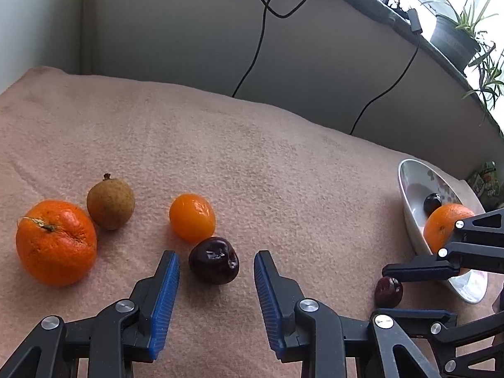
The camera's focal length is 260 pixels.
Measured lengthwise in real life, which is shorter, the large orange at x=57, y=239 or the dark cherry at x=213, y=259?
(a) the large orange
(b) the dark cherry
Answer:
b
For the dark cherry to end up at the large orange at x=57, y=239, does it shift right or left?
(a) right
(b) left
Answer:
b
